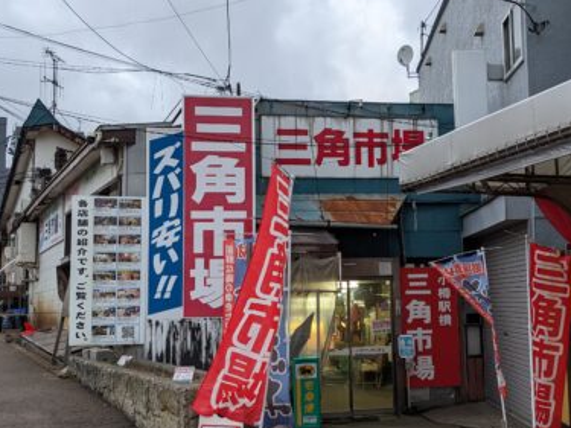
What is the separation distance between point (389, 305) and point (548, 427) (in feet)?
16.6

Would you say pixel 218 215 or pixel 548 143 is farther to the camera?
pixel 218 215

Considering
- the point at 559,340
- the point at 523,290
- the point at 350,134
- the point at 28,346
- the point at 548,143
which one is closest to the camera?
the point at 548,143

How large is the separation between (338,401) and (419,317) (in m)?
2.14

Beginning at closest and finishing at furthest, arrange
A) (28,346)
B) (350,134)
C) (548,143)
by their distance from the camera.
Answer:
(548,143)
(350,134)
(28,346)

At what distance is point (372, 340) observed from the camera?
12.8m

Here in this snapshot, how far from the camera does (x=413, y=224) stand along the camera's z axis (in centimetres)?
1316

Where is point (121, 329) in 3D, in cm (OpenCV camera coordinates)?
(-271, 191, 1159)

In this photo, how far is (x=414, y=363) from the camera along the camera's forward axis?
12606mm

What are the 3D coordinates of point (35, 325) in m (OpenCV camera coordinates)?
(-9.07, 4.05, 25.73)

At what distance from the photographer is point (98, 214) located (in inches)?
461

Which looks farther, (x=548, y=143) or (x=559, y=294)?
(x=559, y=294)

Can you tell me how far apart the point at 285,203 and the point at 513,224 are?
584 centimetres

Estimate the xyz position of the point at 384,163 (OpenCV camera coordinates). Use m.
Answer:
(1.90, -0.96, 13.22)

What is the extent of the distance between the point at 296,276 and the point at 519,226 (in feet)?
12.6

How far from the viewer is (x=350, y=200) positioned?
42.4ft

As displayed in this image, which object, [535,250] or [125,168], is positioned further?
[125,168]

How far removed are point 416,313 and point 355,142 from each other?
3.42 metres

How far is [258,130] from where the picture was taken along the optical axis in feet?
42.4

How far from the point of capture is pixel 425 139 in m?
13.4

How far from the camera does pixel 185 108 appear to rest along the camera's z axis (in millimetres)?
11649

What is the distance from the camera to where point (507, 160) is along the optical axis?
699 cm

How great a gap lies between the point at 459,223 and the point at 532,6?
4.21 m
